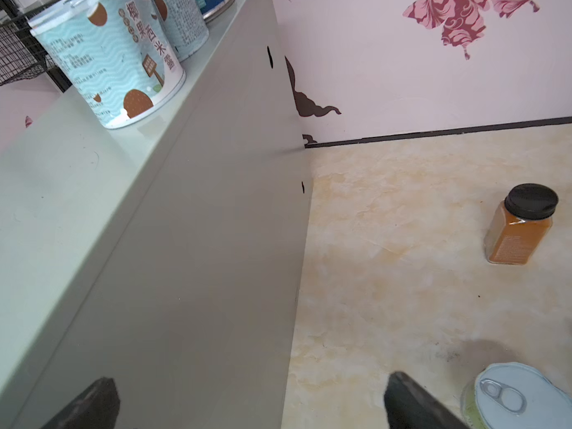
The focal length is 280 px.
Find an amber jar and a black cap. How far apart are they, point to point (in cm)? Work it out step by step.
Amber jar: pixel (521, 223), depth ≈ 32.3 cm
Black cap: pixel (532, 200), depth ≈ 31.5 cm
Gap in the image plane ≈ 2.4 cm
Depth gap = 32.3 - 31.5 = 0.8 cm
Total distance = sqrt(gap in the image plane^2 + depth gap^2) = sqrt(2.4^2 + 0.8^2) = 2.5 cm
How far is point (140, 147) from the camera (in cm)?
16.7
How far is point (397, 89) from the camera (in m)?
0.57
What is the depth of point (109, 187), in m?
0.15
